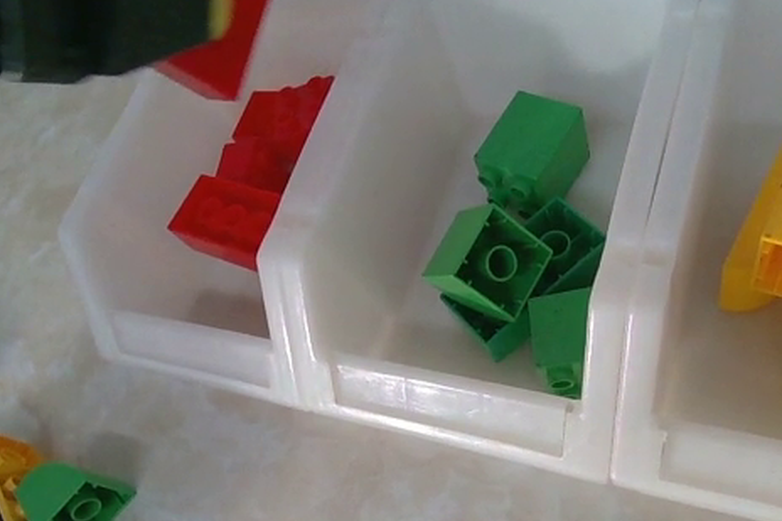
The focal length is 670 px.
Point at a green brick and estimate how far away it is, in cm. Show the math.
Location: (533, 154)
Opposite edges: (495, 127), (573, 180)
Apparent size = sqrt((573 - 495)**2 + (180 - 127)**2) = 94 px
Real size ~ 4.1 cm
Distance = focal length * real size / apparent size = 670 * 4.1 / 94 = 29.2 cm
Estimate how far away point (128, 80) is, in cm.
45.1
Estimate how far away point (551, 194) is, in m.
0.284
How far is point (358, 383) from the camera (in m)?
0.248
